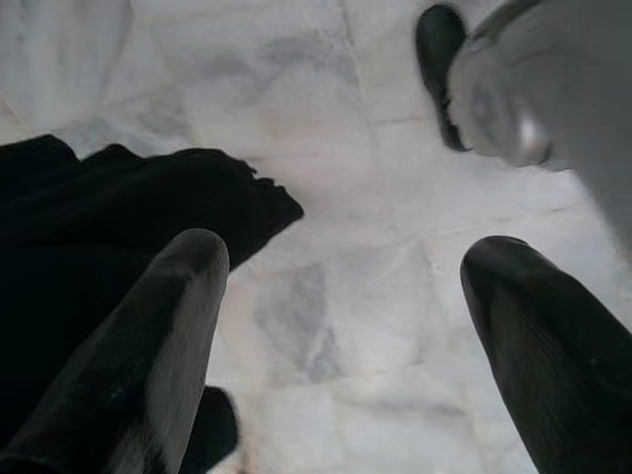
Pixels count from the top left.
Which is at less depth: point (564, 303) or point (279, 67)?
Point (564, 303) sits closer.

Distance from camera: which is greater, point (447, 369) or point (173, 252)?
I think point (447, 369).

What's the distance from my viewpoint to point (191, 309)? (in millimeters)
I'd estimate 74mm.

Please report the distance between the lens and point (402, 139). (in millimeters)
The depth is 566mm.

